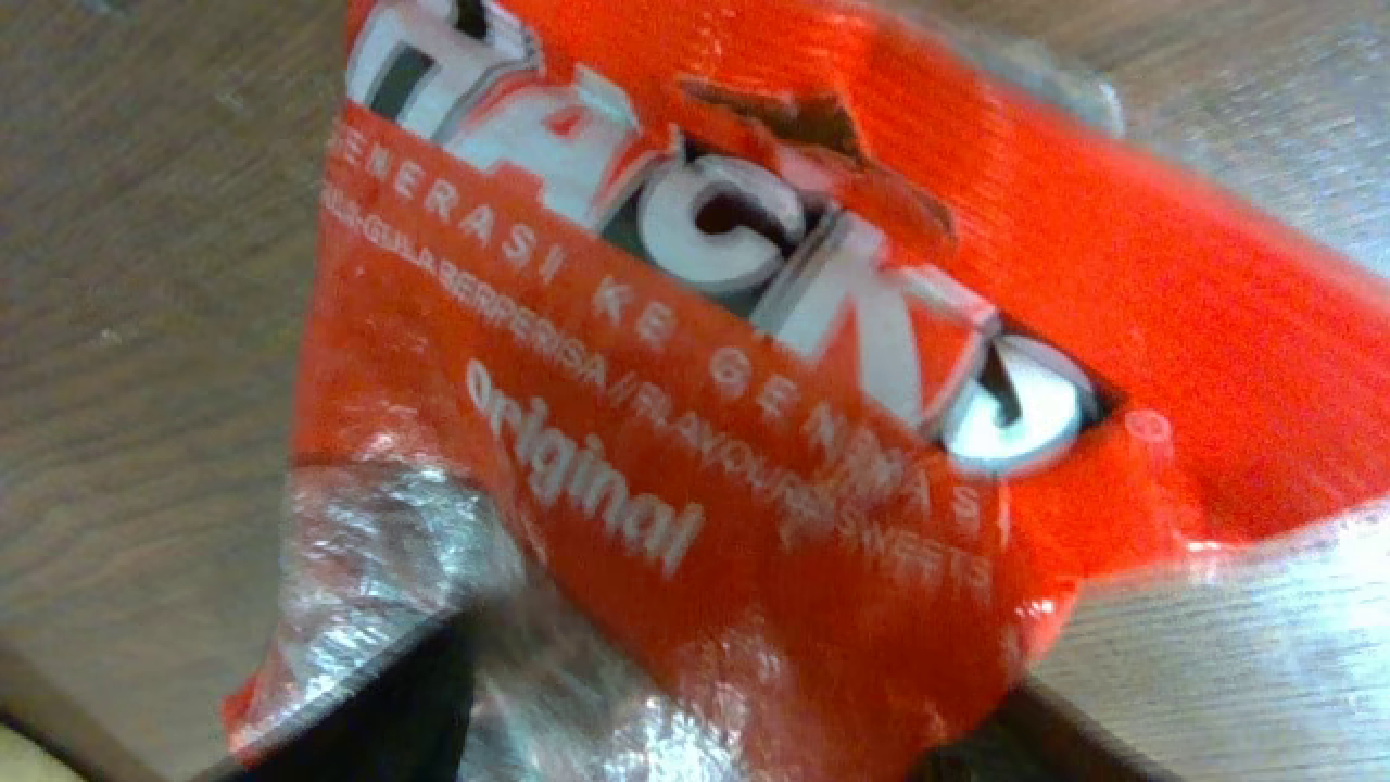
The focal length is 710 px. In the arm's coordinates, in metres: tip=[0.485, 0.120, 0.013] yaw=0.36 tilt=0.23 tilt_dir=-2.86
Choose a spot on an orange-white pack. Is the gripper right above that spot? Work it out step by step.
Orange-white pack: pixel (856, 359)
Spot straight below the gripper: (687, 647)
Error right in the image ≈ 0.018 m
Error up in the image ≈ 0.045 m
Image right, in the arm's axes = (cos(yaw), sin(yaw)) = (cos(0.36), sin(0.36)) = (0.936, 0.352)
Image up, in the arm's axes = (-sin(yaw), cos(yaw)) = (-0.352, 0.936)
Move = error right × image right + error up × image up = 0.018 × (0.936, 0.352) + 0.045 × (-0.352, 0.936) = (0.001, 0.048) m
Target = tip + move = (0.485, 0.120) + (0.001, 0.048) = (0.486, 0.168) m
Length of the move = √(0.001² + 0.048²) = 0.048 m
Lined up (within 0.02 m)? 0.048 ≥ 0.02, so no
